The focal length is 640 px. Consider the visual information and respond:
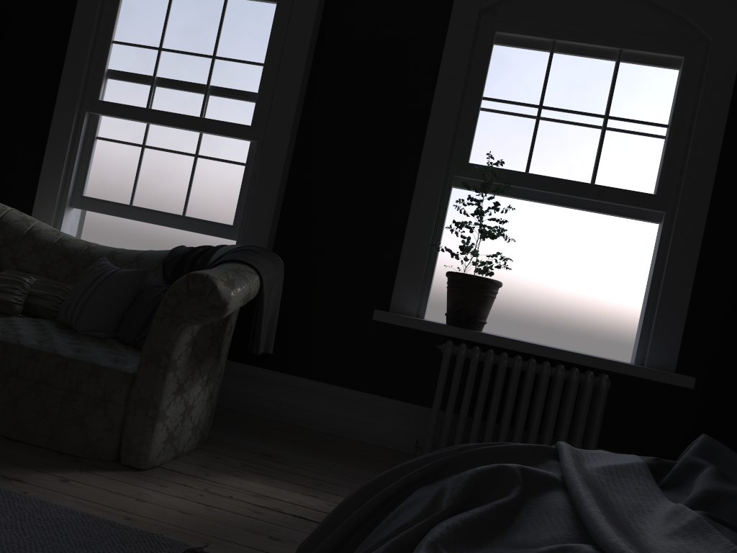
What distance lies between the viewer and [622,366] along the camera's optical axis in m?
3.89

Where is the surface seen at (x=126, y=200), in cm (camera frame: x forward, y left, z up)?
(476, 180, 66)

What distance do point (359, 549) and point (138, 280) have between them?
2.60 m

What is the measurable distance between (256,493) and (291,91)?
110 inches

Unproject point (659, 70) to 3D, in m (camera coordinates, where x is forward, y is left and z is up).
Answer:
(4.13, -1.88, 1.41)

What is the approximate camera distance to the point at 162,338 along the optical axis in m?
2.90

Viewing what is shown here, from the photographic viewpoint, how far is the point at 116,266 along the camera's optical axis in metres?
4.05

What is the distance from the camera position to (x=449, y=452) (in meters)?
1.78

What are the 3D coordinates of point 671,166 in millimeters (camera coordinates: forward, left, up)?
(4068, -1929, 781)

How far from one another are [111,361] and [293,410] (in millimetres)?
1652

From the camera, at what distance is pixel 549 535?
3.80 ft

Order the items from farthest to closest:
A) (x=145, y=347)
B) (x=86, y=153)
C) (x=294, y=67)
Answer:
(x=86, y=153), (x=294, y=67), (x=145, y=347)

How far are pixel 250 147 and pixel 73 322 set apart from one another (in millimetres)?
1763

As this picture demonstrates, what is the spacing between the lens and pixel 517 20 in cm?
426

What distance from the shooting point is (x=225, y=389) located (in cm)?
457

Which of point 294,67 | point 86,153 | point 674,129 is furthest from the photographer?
point 86,153

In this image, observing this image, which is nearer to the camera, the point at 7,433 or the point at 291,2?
the point at 7,433

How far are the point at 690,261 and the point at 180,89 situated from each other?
3688mm

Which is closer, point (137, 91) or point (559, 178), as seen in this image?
point (559, 178)

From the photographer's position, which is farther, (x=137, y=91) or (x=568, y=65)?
(x=137, y=91)

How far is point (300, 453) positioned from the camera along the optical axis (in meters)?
3.76

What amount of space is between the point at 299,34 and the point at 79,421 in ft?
9.74

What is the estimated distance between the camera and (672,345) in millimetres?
3994
